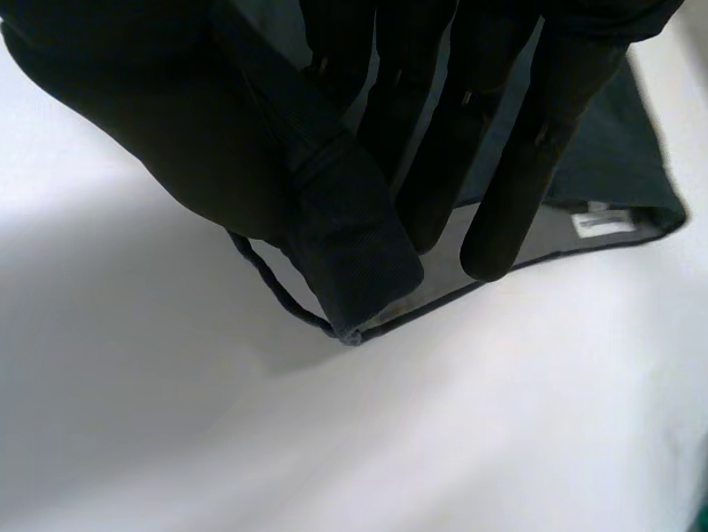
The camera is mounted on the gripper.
Question: Answer this for the image: the surface at x=11, y=94 closer to the camera than the surface at x=458, y=417? Write 1 for yes and 0 for no.
Answer: 1

Question: The surface at x=509, y=409 or the surface at x=32, y=231: which one is nearer the camera?
Answer: The surface at x=32, y=231.

Question: Does the surface at x=400, y=391 lie beyond 600 mm of the camera? Write 1 for yes and 0 for no.
Answer: 0

Question: How far into the scene is the surface at x=369, y=410, counting from the camera?
Answer: 223 mm.

Question: Need depth of the surface at x=111, y=296 from the camera.
Answer: 187 mm.

Question: Let me check the distance from the surface at x=32, y=231 to the surface at x=509, y=409.
Answer: 251 mm.

